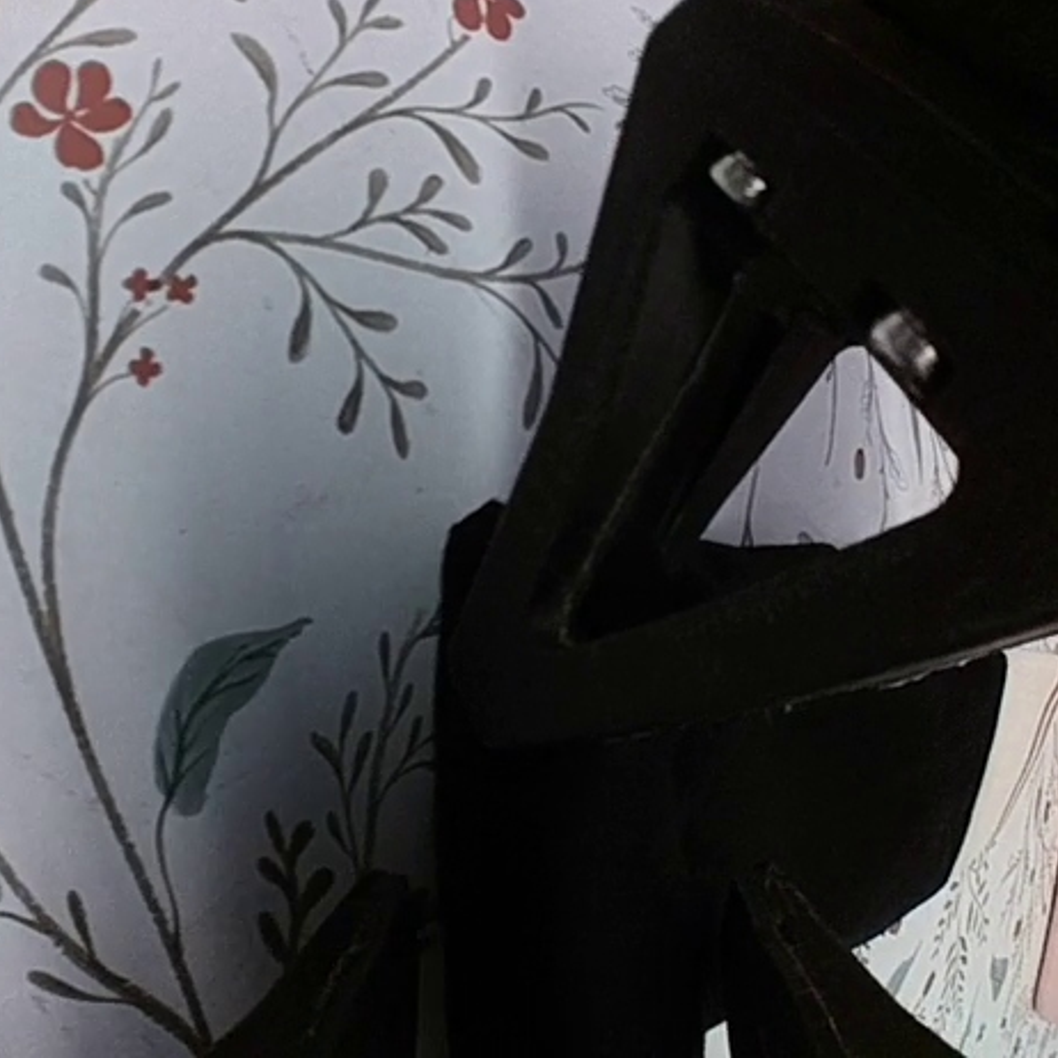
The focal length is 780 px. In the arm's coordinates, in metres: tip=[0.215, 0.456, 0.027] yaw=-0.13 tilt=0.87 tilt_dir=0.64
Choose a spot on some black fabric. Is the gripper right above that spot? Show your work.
Black fabric: pixel (591, 857)
Going straight down, the gripper lands at: (568, 901)
Gap right in the image ≈ -0.003 m
Gap up in the image ≈ 0.009 m
Image right, in the arm's axes = (cos(yaw), sin(yaw)) = (cos(-0.13), sin(-0.13)) = (0.992, -0.130)
Image up, in the arm's axes = (-sin(yaw), cos(yaw)) = (0.130, 0.992)
Move = gap right * image right + gap up * image up = -0.003 * (0.992, -0.130) + 0.009 * (0.130, 0.992) = (-0.002, 0.009) m
New position = tip + move = (0.215, 0.456) + (-0.002, 0.009) = (0.213, 0.465) m
Distance to move = sqrt((-0.002)^2 + 0.009^2) = 0.009 m
Lined up (within 0.02 m)? 0.009 < 0.02, so yes
